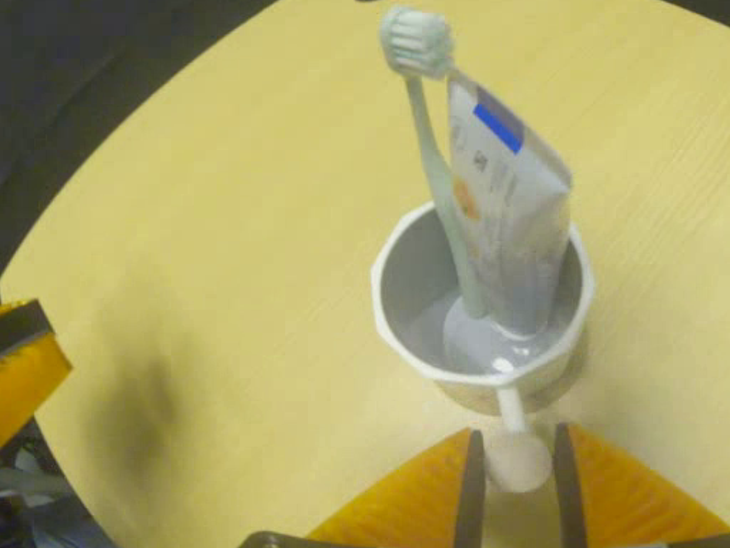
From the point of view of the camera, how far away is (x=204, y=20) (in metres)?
1.13

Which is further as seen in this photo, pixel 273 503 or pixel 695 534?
pixel 273 503

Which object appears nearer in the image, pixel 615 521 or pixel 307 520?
pixel 615 521

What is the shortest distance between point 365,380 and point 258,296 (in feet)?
0.34

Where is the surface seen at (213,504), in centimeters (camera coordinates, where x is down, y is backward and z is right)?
(17.8, -27.4, -12.1)

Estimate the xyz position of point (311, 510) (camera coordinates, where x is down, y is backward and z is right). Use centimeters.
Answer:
(16.1, -24.7, -4.5)

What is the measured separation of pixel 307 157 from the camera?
1.168 ft

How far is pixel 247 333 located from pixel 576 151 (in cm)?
26.7

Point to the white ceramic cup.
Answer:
(409, 294)

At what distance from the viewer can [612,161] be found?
263mm

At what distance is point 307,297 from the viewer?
11.93 inches

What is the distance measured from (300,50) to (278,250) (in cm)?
26.4

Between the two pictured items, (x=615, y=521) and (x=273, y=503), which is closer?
(x=615, y=521)

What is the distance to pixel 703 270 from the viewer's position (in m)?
0.21

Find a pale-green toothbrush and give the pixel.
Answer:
(422, 130)

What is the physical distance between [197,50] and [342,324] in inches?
55.61

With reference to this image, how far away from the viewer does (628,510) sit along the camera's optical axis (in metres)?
0.08

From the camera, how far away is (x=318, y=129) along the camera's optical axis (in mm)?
366

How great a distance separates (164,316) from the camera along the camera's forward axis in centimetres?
34.9
